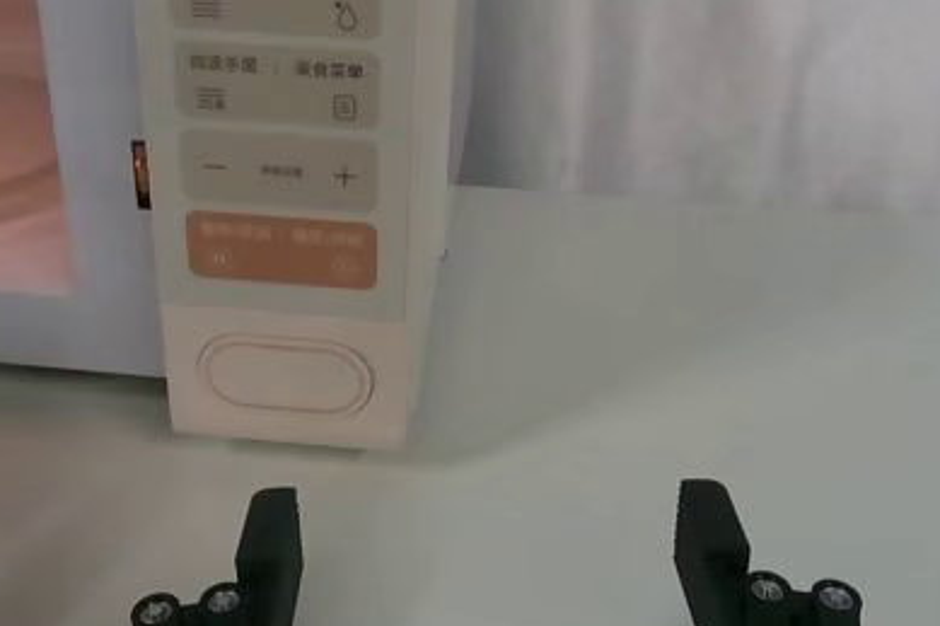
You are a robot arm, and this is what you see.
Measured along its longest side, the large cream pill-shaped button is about 2.3 in.
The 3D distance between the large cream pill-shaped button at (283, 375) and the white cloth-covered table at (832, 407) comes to 8.6 in.
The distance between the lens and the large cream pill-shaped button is 12.1 in.
